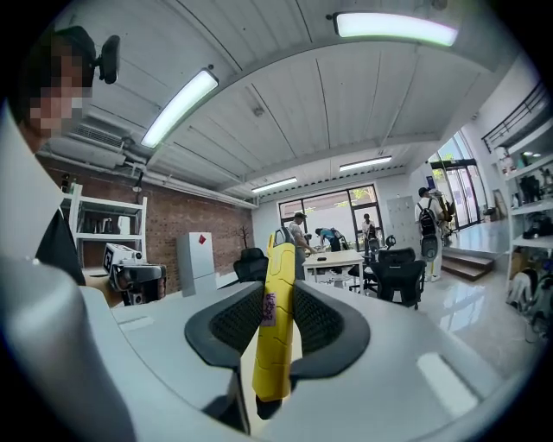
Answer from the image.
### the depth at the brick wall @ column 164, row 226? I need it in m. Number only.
2.25

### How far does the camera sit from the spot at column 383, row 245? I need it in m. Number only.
3.59

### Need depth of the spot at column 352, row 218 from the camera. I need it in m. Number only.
4.10

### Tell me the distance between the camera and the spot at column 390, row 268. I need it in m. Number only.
0.90

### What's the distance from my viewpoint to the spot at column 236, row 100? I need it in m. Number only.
1.20

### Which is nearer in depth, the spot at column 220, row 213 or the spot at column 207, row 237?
spot at column 207, row 237

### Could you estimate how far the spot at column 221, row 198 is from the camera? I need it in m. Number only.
3.62

